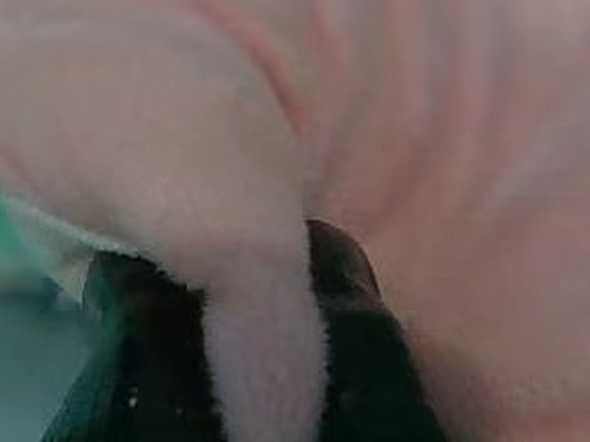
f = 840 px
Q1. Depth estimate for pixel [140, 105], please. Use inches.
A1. Approx. 3.1 in

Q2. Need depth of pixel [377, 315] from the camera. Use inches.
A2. Approx. 2.9 in

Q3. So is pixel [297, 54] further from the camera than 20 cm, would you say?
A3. No

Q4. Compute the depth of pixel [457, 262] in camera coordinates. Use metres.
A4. Approx. 0.108 m

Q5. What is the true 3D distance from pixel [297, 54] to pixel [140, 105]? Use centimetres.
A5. Approx. 3.6 cm

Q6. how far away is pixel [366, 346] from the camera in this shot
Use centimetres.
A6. Approx. 6.9 cm

